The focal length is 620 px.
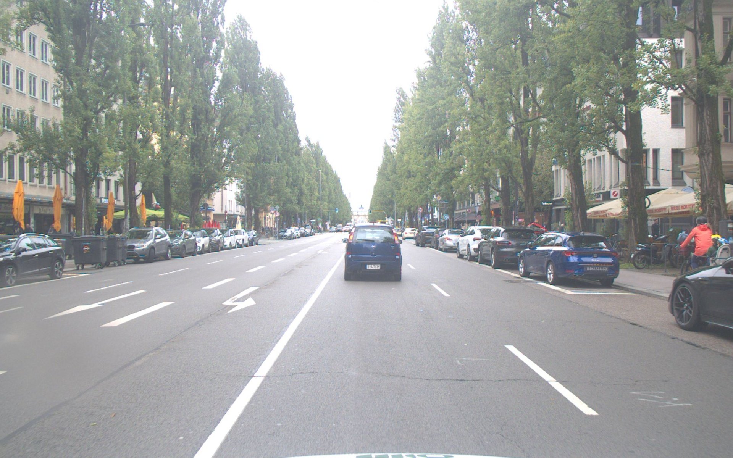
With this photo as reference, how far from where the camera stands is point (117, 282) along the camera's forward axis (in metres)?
18.7

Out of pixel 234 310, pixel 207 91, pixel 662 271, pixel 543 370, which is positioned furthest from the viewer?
pixel 207 91

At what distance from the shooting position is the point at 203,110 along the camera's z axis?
182ft

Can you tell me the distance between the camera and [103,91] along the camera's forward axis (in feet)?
118

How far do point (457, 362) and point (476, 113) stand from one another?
132 ft

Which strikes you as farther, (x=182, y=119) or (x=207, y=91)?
(x=207, y=91)

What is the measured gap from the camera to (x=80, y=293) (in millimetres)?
15393

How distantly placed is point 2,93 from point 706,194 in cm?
4080

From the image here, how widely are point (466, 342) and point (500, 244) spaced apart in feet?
50.8

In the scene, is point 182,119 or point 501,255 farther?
point 182,119

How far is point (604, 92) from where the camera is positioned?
1985 cm

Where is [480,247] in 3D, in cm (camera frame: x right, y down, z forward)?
(480, 92, 2749)

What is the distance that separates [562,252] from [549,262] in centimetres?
47

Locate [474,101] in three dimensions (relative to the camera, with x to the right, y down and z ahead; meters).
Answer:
(7.75, -9.01, 46.95)

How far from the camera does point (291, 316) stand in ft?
34.4

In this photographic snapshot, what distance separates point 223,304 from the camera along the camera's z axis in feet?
38.9

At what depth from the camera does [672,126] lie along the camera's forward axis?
42.2 m

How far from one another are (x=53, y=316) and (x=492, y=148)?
100ft

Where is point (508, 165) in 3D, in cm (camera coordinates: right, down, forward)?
(864, -364, 3918)

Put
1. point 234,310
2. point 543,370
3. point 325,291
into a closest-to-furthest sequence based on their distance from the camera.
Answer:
point 543,370 < point 234,310 < point 325,291

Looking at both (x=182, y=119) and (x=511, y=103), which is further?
(x=182, y=119)

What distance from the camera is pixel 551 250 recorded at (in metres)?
17.5

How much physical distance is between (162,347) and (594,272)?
12050 millimetres
